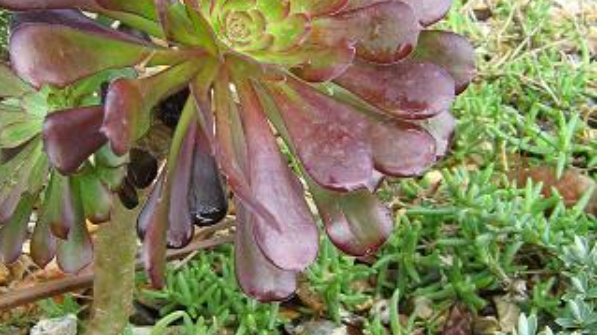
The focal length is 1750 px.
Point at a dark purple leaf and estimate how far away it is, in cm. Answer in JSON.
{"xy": [70, 53], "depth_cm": 94.5}
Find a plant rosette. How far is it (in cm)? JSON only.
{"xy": [219, 43], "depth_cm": 95.8}
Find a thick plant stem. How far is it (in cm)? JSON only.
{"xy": [109, 300], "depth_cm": 114.7}
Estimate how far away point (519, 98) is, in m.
1.52
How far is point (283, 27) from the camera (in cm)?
96.6
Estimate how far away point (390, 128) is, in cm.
97.3
